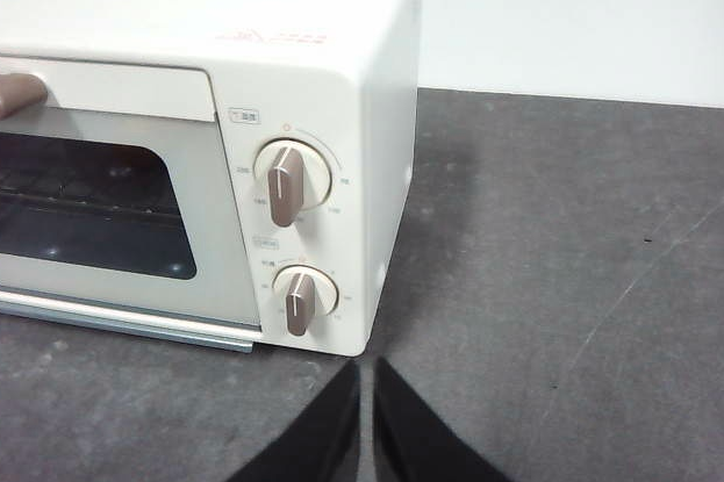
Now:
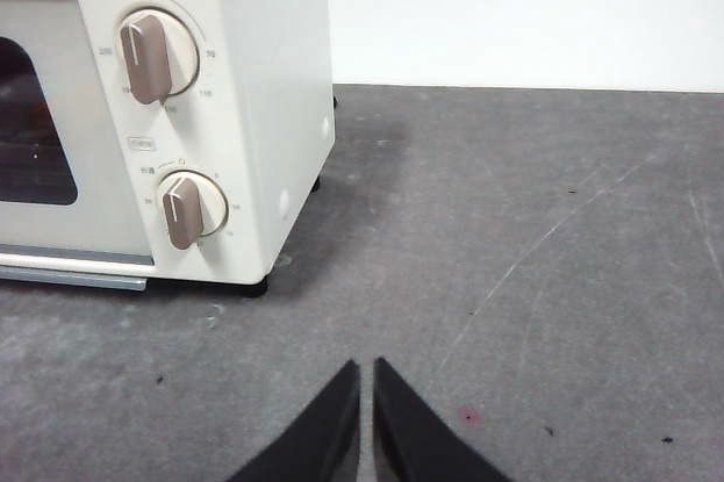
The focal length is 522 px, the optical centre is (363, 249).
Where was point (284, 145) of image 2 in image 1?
[384, 222]
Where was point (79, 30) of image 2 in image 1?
[219, 150]
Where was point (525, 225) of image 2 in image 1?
[602, 281]
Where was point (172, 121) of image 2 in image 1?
[298, 228]
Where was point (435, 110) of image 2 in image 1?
[502, 127]
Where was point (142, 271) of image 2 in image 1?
[250, 336]
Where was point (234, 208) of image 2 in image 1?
[345, 298]
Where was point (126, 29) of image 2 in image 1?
[274, 170]
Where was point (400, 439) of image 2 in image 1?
on the gripper
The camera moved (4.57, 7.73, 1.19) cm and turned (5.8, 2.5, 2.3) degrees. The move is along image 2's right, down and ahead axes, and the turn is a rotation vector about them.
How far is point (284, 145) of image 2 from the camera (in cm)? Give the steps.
Match in image 1: (384, 222)
Lens distortion: small
Without the rotation = (384, 222) rotated by (-5.8, -2.5, -2.3) degrees = (361, 275)
Shift in y = 275 - 145 = 130 px
Pixels from centre = 275 - 249 = 26 px
Depth = (focal length × move down - pixels from centre × move ahead) / shift = (522 × 7.73 - 26 × 1.19) / 130 = (4035.06 - 30.94) / 130 = 4004.12 / 130 = 30.8 cm
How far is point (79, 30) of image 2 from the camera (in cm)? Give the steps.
Match in image 1: (219, 150)
Lens distortion: small
Without the rotation = (219, 150) rotated by (-5.8, -2.5, -2.3) degrees = (193, 209)
Shift in y = 209 - 30 = 179 px
Pixels from centre = 209 - 249 = -40 px
Depth = (focal length × move down - pixels from centre × move ahead) / shift = (522 × 7.73 - (-40) × 1.19) / 179 = (4035.06 - (-47.6)) / 179 = 4082.66 / 179 = 22.8 cm
